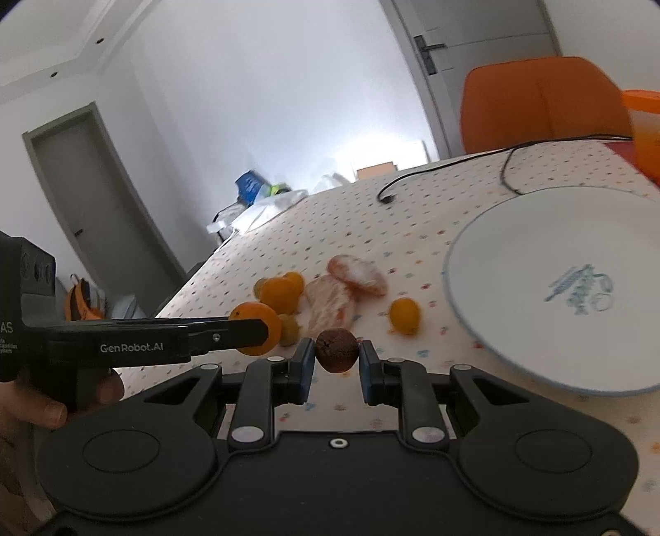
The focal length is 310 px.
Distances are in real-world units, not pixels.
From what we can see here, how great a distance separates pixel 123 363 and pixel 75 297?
1720mm

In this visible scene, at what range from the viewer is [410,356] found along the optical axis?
0.195m

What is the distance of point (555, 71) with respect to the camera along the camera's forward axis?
18.84 inches

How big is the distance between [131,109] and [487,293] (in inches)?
114.92

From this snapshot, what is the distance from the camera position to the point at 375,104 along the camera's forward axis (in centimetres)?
153.1

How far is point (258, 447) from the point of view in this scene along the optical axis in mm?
52

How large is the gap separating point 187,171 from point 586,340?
259.8 cm

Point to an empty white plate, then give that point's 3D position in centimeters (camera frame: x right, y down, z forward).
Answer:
(532, 289), at (13.6, 1.2, 18.5)

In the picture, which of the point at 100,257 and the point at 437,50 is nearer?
the point at 437,50

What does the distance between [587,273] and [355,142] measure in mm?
1717

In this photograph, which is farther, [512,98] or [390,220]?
[512,98]

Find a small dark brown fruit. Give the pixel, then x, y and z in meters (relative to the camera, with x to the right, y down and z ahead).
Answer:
(336, 351), at (-0.001, 0.033, 0.126)

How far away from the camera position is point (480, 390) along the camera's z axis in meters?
0.077

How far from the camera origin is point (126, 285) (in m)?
2.177

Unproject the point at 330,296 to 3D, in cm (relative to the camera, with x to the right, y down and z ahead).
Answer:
(-0.7, 2.0, 25.6)

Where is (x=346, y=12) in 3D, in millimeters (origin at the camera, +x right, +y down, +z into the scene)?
(38, -1417, 1227)

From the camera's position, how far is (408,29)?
119.9 centimetres

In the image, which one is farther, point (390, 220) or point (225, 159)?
point (225, 159)

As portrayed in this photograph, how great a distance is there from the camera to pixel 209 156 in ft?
6.687
